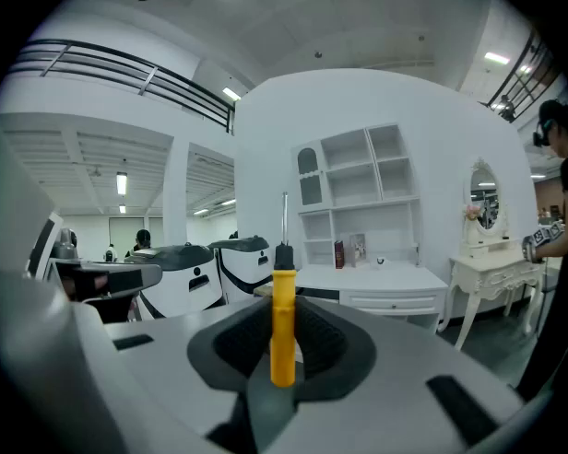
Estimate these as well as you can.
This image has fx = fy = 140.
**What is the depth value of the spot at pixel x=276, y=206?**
about 1.69 m

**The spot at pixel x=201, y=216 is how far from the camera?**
about 5.91 m

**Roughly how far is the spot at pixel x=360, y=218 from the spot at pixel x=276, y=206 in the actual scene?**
about 0.96 m

